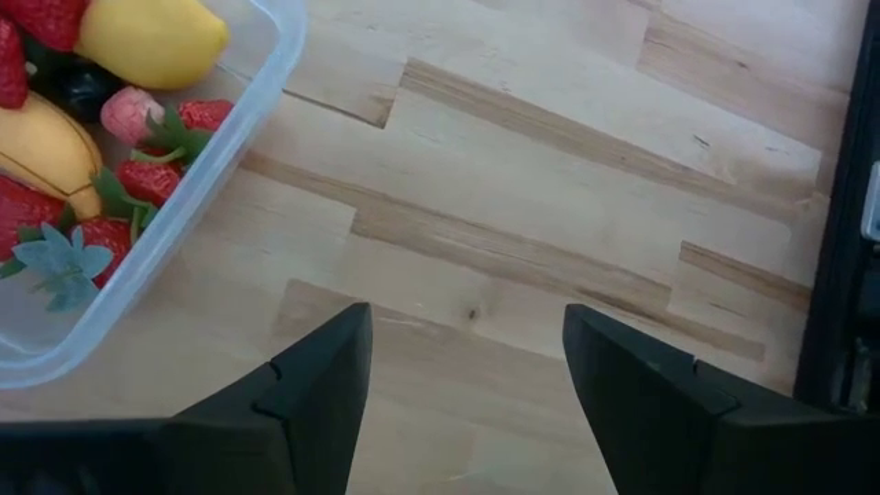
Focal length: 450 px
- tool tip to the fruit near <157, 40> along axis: 10.6 centimetres
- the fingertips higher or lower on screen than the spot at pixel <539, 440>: higher
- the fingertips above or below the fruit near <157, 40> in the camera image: below
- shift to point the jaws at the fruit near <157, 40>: 12.7 centimetres to the left, 7.1 centimetres up
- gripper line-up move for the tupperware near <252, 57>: 10.5 centimetres to the left, 6.7 centimetres up
